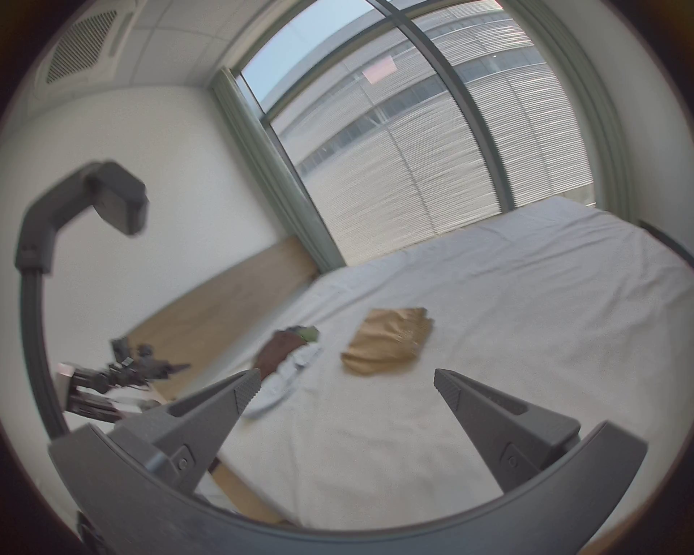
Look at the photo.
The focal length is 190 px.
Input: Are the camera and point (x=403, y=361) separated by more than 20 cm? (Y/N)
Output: Y
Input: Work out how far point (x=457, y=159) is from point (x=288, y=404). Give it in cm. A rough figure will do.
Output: Somewhere around 159 cm.
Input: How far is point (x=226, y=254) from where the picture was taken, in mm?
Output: It's roughly 1148 mm from the lens.
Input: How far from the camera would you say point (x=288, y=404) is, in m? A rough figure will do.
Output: 0.49 m, roughly.
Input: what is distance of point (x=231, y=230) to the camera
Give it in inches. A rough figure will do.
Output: Approximately 48 in.
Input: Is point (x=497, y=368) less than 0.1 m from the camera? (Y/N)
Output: N
